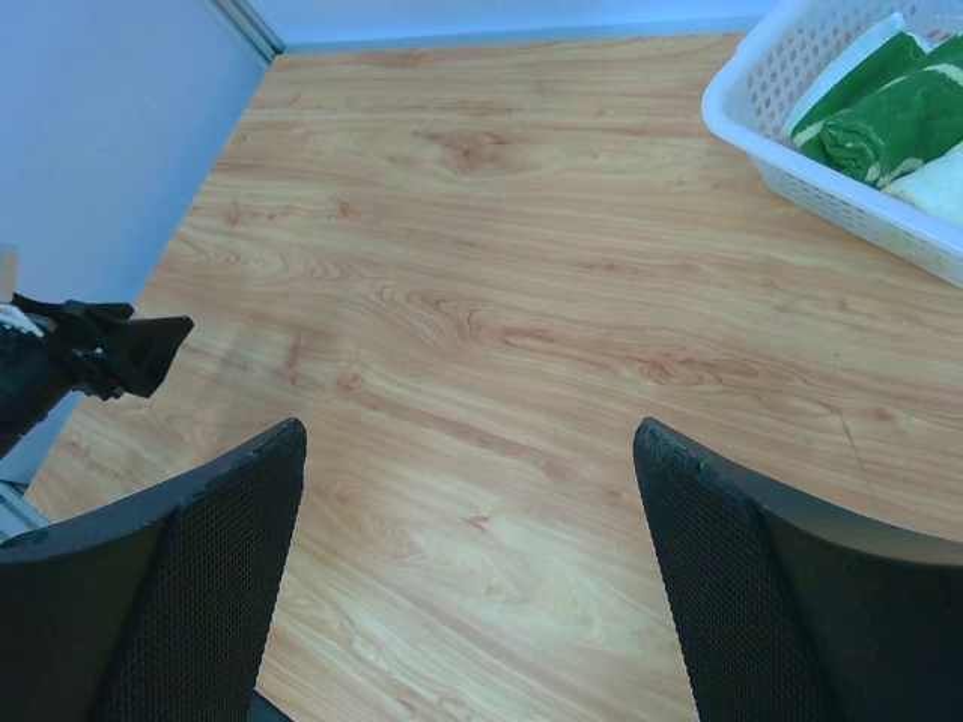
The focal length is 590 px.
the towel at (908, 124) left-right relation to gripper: Right.
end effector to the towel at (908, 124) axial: 28 cm.
